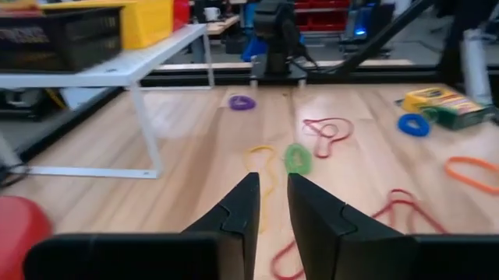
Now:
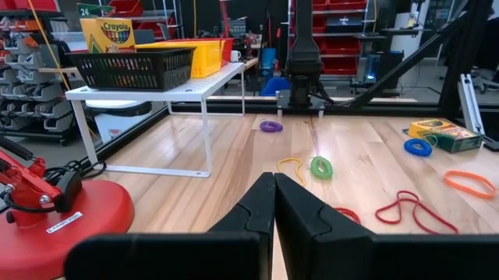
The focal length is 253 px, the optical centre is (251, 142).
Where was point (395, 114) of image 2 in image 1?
[387, 81]
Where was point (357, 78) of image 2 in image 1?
[346, 33]
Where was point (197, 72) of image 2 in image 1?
[135, 41]
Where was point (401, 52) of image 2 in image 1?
[393, 4]
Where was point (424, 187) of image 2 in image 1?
[421, 179]
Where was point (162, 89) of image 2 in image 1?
[73, 69]
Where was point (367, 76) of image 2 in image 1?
[357, 32]
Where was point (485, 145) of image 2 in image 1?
[492, 119]
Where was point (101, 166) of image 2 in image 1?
[24, 168]
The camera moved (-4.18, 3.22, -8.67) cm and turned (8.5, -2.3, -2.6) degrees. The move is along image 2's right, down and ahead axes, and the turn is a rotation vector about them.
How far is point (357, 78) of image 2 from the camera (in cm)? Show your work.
In image 1: (346, 33)
Lens distortion: small
Corrected for the turn = (346, 33) rotated by (-8.5, 2.3, 2.6) degrees = (357, 78)
Disparity in x = 357 - 357 = 0 px, too small to triangulate
Depth: about 363.6 cm
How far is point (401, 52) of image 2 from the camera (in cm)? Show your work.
In image 1: (393, 4)
Lens distortion: small
Corrected for the turn = (393, 4) rotated by (-8.5, 2.3, 2.6) degrees = (402, 53)
Disparity in x = 402 - 401 = 1 px, too small to triangulate
Depth: about 339.3 cm
